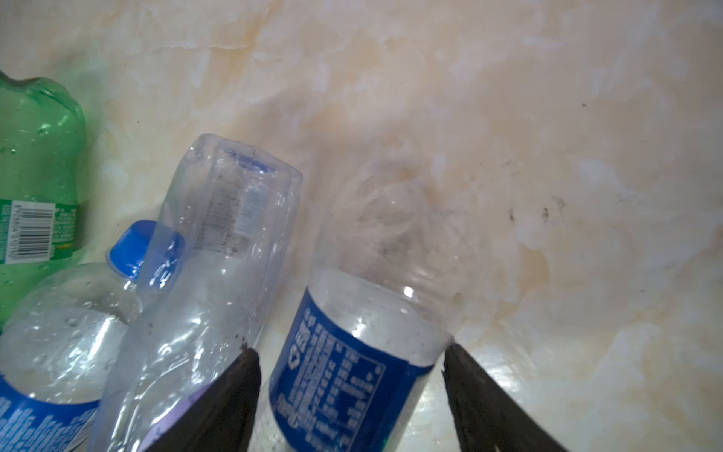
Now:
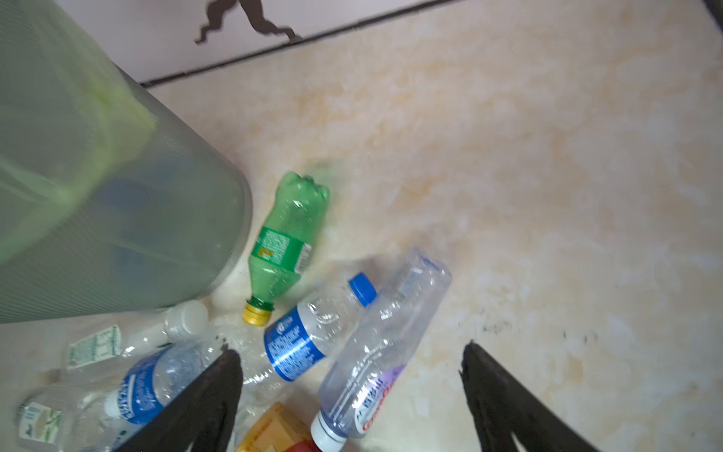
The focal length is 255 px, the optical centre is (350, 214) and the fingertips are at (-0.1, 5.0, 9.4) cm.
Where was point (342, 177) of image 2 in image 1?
[111, 66]
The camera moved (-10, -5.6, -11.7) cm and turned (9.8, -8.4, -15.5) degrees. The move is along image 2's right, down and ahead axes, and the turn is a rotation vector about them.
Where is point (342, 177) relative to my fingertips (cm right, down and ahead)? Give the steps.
Same point in image 1: (111, 66)
Lens distortion: small
Without the rotation = (111, 66) rotated by (-9.8, 8.4, 15.5) degrees = (222, 88)
Parallax in x = 222 - 342 = -120 px
Pixels from centre = 222 - 350 = -128 px
Depth = (focal length * move right - pixels from centre * move ahead) / parallax = (255 * (-10) - (-128) * (-11.7)) / (-120) = (-2550 - 1497.6) / (-120) = -4047.6 / (-120) = 33.7 cm
Right of the camera: about -1.1 cm
Down from the camera: about -4.6 cm
Offset = (right, down, depth) - fingertips = (-1.1, -4.6, 33.7) - (-0.1, 5.0, 9.4) = (-1.0, -9.6, 24.3) cm
If I closed now, would that point be between the fingertips? no
